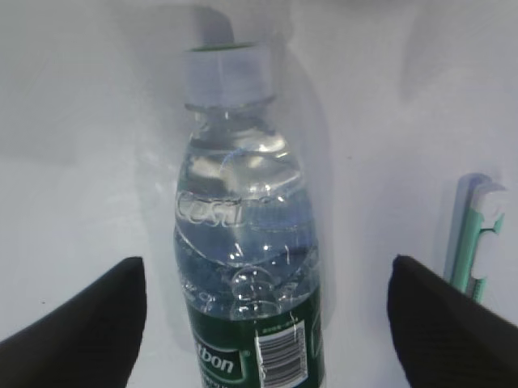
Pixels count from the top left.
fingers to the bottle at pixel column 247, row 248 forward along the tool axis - 2.3 cm
